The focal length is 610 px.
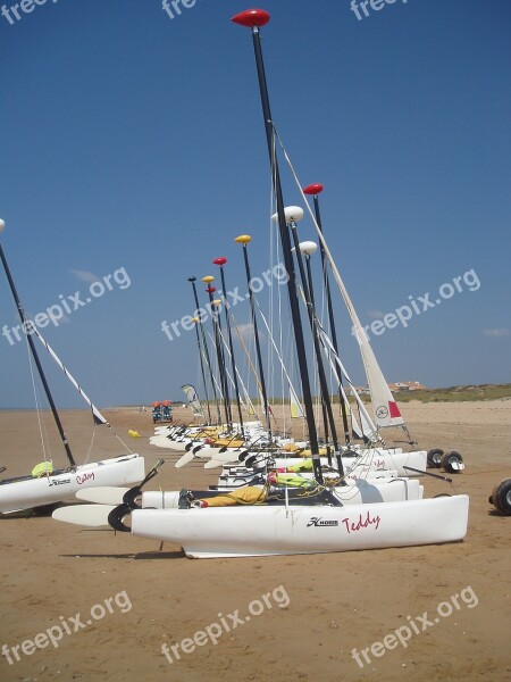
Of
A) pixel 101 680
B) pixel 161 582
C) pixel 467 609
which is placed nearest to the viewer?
pixel 101 680

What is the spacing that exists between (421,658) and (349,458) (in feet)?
29.5

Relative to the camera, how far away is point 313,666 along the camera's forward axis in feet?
16.5

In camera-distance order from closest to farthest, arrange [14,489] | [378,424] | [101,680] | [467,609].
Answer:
[101,680], [467,609], [378,424], [14,489]

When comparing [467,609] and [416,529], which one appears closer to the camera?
[467,609]

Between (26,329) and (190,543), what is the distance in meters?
9.04

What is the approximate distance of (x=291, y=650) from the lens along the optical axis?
17.5 ft

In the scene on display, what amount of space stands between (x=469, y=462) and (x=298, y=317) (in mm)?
9848

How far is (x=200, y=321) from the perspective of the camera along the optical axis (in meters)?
34.0

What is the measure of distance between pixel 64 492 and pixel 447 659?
8935mm

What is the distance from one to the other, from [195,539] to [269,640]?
2.77 m

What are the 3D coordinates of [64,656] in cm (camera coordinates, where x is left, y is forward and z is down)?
(171, 544, 282)

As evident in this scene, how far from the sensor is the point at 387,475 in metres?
12.1

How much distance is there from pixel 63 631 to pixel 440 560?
4.59m

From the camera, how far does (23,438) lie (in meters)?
33.4

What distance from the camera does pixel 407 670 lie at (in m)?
4.93

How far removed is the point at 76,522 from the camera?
30.9 ft

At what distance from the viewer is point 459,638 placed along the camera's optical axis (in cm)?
547

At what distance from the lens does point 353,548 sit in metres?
8.24

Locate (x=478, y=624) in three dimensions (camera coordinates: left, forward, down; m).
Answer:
(-2.11, 5.74, 2.68)

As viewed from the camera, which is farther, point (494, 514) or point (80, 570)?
point (494, 514)

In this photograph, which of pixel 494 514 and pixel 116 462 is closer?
pixel 494 514

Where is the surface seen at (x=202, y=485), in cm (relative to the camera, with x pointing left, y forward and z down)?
(133, 1525, 364)
